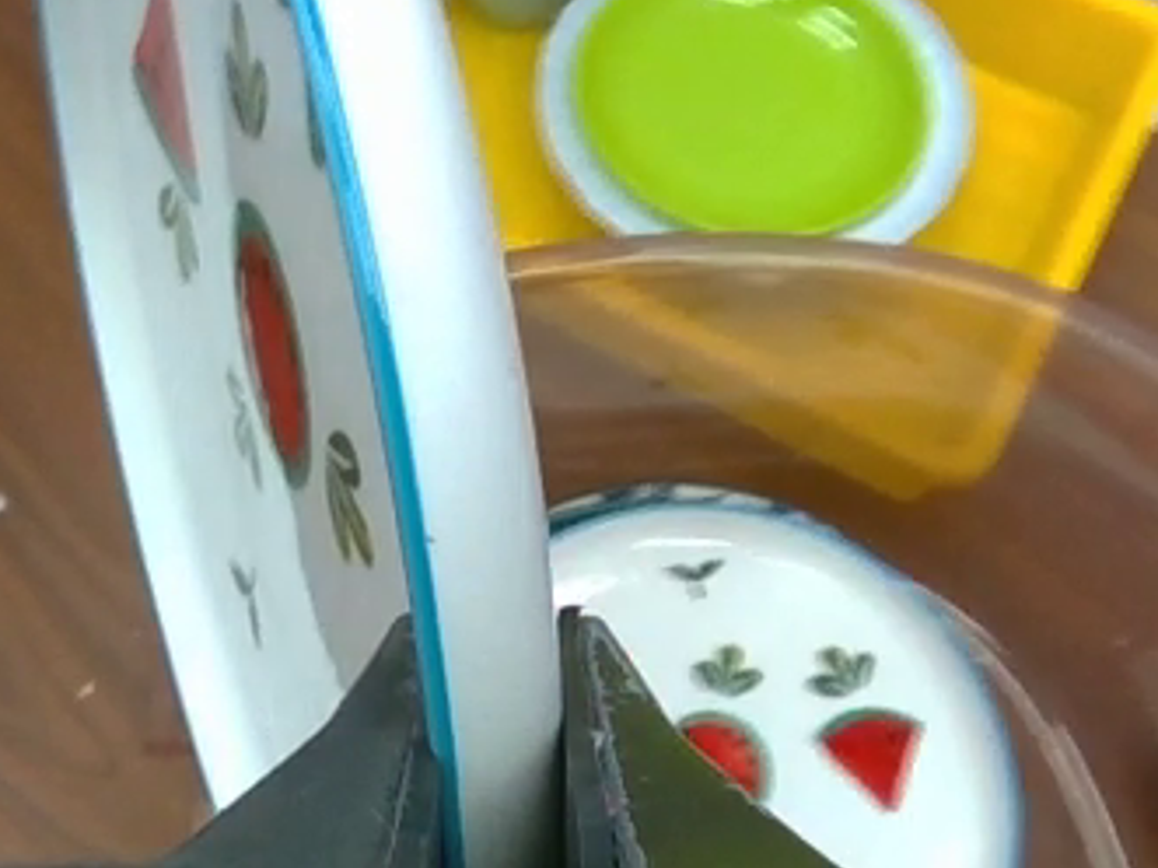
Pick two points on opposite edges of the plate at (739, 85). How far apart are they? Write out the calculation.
True size ≈ 18.1 cm
Opposite edges: (536, 79), (967, 91)
Size in pixels = √((967 − 536)² + (91 − 79)²) = 431 px
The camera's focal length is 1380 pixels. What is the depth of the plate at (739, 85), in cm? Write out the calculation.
Distance = focal length × true size / size in pixels = 1380 × 18.1 / 431 = 58.0 cm
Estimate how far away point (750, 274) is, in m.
0.410
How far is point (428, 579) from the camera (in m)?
0.099
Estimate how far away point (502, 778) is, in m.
0.102
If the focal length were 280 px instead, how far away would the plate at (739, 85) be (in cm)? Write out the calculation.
Distance = focal length × true size / size in pixels = 280 × 18.1 / 431 = 11.8 cm
